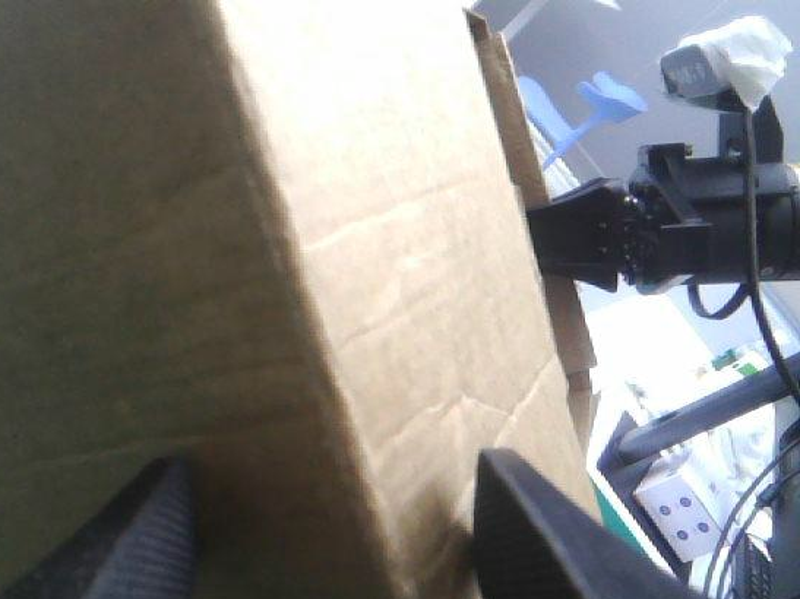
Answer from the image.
Fingertips to the box at pixel (x=304, y=292): how far in inches? Answer in JSON.
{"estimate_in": 1.6}
